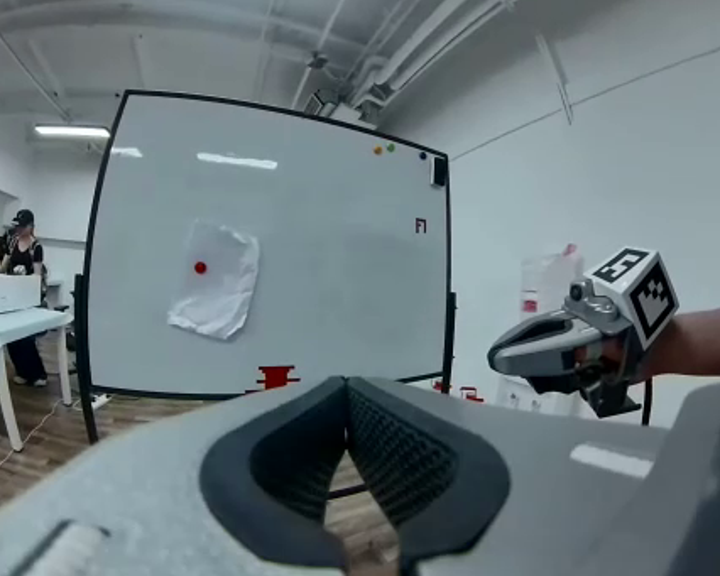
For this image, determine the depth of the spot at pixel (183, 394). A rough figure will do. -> Approximately 622 mm.
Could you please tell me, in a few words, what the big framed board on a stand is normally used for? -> Writing and drawing with markers
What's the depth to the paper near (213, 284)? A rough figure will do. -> Approximately 643 mm.
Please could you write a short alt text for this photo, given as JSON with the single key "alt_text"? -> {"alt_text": "A gripper's view of a large whiteboard with a crumpled white sheet and a red dot on it, with a second gripper on the right and a person in a cap on the left."}
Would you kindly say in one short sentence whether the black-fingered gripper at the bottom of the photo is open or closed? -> The gripper is closed, with its fingertips touching.
